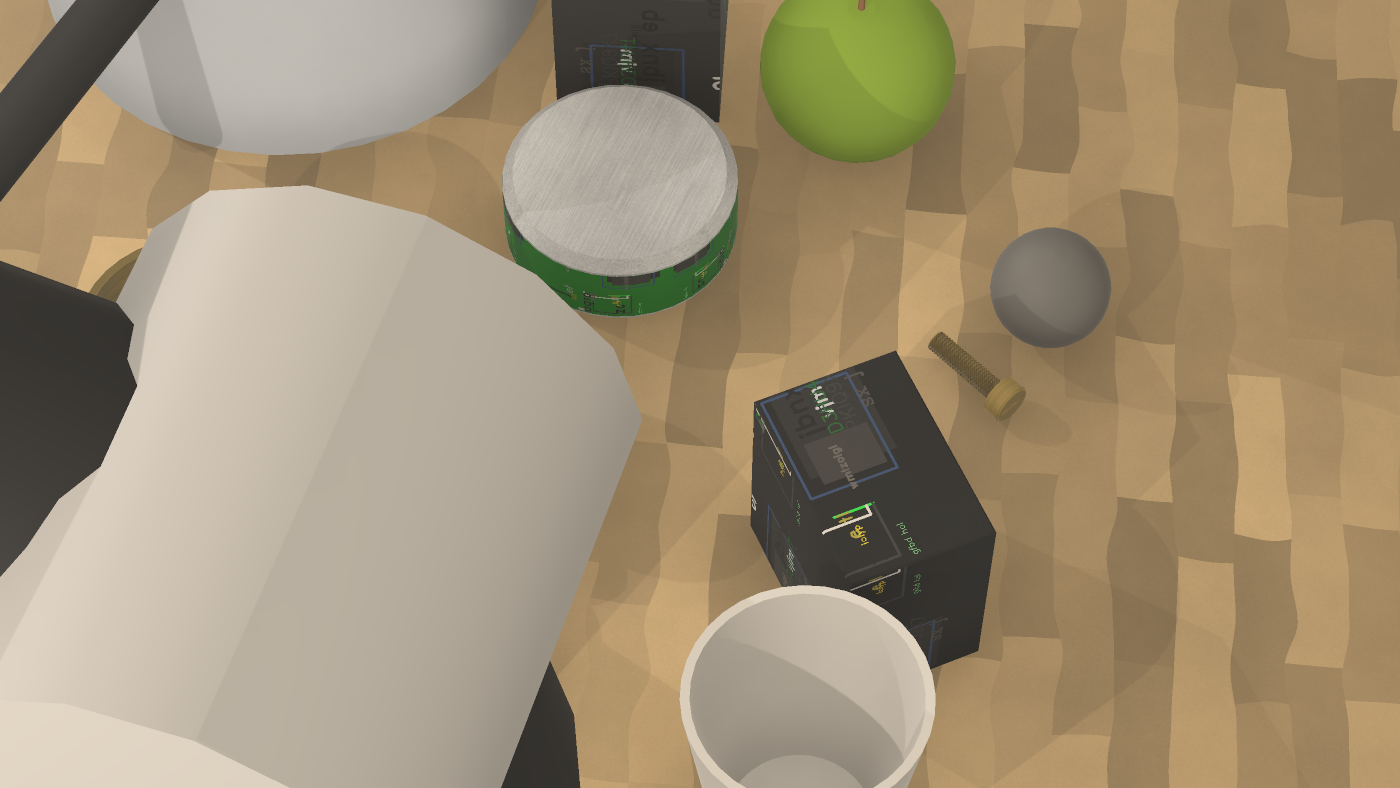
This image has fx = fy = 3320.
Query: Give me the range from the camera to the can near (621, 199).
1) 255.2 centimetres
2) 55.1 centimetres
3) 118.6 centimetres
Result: 3
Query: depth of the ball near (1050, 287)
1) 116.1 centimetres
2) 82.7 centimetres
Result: 1
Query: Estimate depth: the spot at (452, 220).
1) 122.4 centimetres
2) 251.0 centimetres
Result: 1
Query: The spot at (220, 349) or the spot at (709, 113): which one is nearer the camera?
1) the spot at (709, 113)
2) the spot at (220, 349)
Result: 2
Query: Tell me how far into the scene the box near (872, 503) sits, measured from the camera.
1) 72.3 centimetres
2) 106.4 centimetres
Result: 2
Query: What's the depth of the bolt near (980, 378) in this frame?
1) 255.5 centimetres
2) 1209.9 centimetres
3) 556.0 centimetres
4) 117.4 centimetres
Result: 4
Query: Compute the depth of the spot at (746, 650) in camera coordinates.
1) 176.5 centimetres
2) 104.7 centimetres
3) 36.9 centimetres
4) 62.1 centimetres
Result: 2
